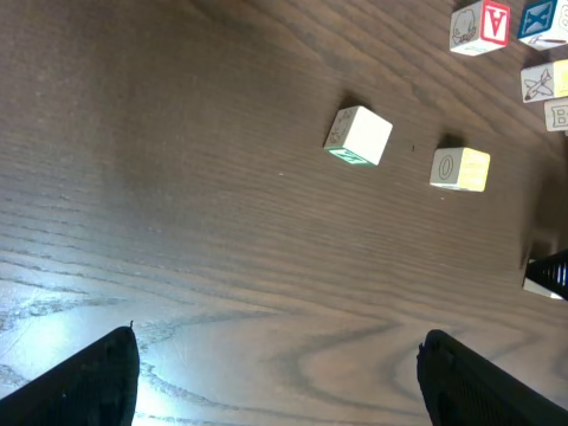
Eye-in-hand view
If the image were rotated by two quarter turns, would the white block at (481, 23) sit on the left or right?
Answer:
left
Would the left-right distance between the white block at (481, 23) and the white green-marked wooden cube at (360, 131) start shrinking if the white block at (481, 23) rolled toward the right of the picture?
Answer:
no
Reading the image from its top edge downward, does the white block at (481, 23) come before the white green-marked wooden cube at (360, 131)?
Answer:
yes
